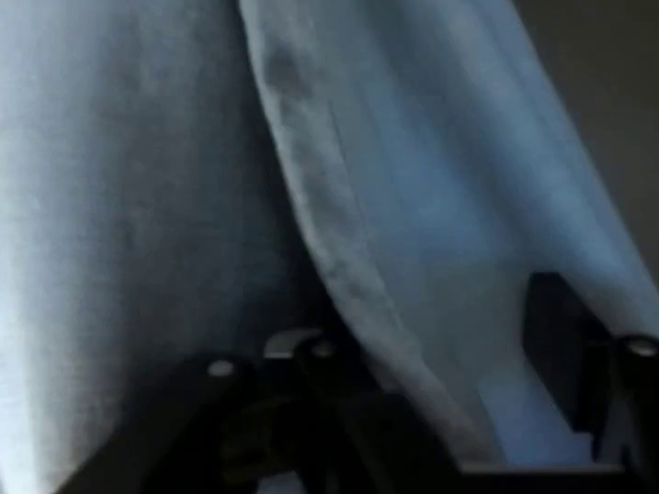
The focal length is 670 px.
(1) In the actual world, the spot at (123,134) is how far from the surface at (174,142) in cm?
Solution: About 1.1 cm, straight-line.
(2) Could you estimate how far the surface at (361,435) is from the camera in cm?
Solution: Its depth is about 9.3 cm.
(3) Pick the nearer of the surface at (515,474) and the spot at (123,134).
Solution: Should be the surface at (515,474).
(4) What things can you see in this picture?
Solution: Hanging or draped cloth and parts of a gripper.
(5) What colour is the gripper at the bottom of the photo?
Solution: The gripper is black.
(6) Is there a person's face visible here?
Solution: No, there is no face in view.
